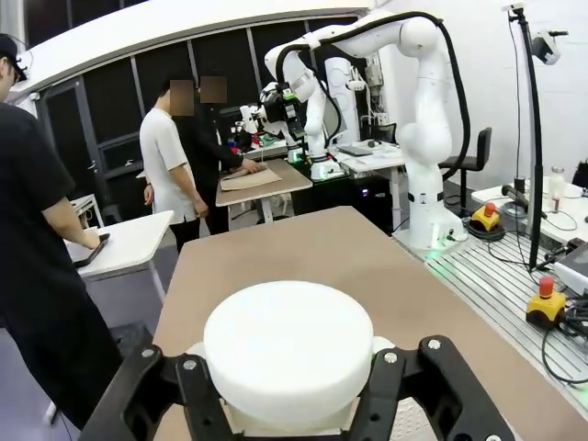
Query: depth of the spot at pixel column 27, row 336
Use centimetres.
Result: 67.4 cm
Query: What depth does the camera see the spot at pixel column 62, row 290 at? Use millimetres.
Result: 769 mm
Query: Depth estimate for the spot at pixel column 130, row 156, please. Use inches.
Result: 184.9 in
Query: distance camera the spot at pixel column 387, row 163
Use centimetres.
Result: 208.5 cm
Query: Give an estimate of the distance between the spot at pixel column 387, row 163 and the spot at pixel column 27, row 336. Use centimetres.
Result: 208.6 cm
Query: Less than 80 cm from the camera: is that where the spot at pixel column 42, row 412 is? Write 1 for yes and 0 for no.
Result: 0
